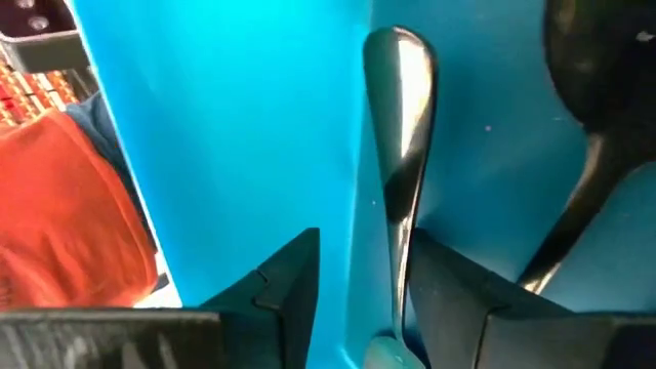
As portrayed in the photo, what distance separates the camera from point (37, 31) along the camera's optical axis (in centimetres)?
20.6

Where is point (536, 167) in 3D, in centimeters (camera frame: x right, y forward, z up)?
(4.8, 7.7, 0.4)

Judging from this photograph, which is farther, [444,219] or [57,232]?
[57,232]

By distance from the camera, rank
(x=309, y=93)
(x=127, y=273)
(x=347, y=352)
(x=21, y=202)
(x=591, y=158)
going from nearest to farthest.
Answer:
(x=591, y=158), (x=309, y=93), (x=347, y=352), (x=21, y=202), (x=127, y=273)

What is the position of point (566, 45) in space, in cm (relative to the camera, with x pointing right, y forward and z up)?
(4.6, 6.4, 2.7)

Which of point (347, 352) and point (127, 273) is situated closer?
point (347, 352)

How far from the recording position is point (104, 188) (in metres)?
0.57

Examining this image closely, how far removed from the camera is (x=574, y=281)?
0.265 feet

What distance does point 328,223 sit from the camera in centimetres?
12.4

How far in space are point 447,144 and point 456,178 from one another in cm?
1.0

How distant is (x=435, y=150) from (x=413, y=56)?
2.7cm

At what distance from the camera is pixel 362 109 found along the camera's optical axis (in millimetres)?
105

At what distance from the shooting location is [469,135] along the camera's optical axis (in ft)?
0.28

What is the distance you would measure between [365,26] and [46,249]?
0.61 metres

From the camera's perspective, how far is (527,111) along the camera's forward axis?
0.07 m

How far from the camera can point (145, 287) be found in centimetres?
62.4

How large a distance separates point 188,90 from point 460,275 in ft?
0.26
